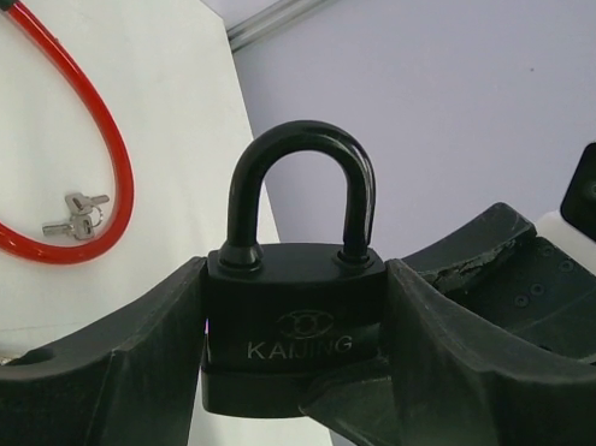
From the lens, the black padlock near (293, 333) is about 0.129 meters away.
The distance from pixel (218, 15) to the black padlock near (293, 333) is 0.706 meters.
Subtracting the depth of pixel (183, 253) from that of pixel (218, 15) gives 0.273 meters.
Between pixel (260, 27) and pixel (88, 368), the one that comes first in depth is pixel (88, 368).
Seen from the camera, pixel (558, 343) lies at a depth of 0.156 meters.
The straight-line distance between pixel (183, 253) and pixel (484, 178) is 0.390 meters.
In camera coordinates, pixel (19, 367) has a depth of 0.070 meters.
